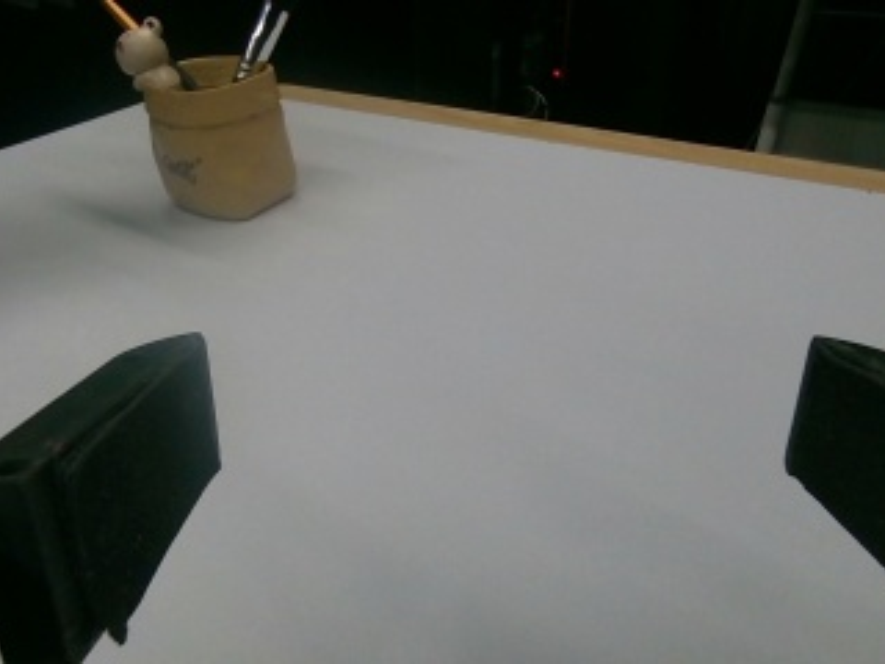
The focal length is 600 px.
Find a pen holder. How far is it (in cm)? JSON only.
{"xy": [217, 123], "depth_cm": 32.4}
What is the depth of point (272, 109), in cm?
34.3
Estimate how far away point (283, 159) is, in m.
0.364
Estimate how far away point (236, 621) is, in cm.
16.2
